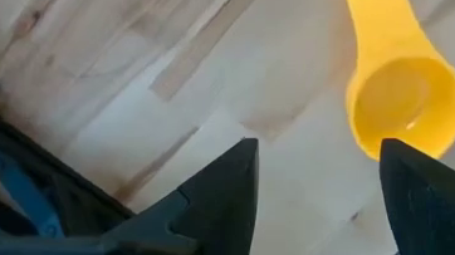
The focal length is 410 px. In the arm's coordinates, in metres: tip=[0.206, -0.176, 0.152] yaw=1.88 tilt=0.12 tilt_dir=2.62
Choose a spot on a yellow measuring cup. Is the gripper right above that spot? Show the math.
Yellow measuring cup: pixel (401, 99)
Where the gripper would land: (282, 49)
Error right in the picture ~ 0.080 m
Error up in the picture ~ -0.034 m
Picture right, in the arm's axes = (cos(yaw), sin(yaw)) = (cos(1.88), sin(1.88)) = (-0.304, 0.953)
Picture up, in the arm's axes = (-sin(yaw), cos(yaw)) = (-0.953, -0.304)
Move = error right * picture right + error up * picture up = 0.080 * (-0.304, 0.953) + (-0.034) * (-0.953, -0.304) = (0.008, 0.087) m
Target = tip + move = (0.206, -0.176) + (0.008, 0.087) = (0.214, -0.089) m
Distance to move = sqrt(0.008**2 + 0.087**2) = 0.087 m
Lined up (within 0.02 m)? 0.087 >= 0.02, so no
